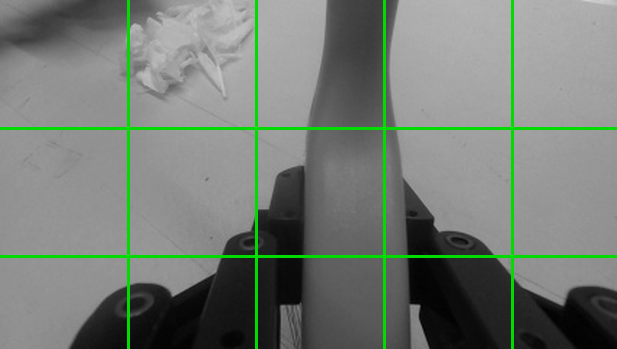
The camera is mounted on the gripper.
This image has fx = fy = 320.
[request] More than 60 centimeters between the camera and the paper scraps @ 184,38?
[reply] No.
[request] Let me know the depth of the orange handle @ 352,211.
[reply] I'd say 7.3 centimeters.
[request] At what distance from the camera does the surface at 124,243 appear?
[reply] I'd say 19.3 centimeters.
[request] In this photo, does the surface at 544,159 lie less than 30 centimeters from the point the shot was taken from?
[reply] Yes.
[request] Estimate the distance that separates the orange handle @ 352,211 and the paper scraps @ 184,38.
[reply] It comes to 27.2 centimeters.
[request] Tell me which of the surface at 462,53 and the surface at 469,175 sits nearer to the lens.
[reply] The surface at 469,175 is the nearer one.
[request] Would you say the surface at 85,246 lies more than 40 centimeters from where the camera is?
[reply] No.
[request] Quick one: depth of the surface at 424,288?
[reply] 7.7 centimeters, roughly.
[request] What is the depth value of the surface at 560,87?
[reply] I'd estimate 23.6 centimeters.
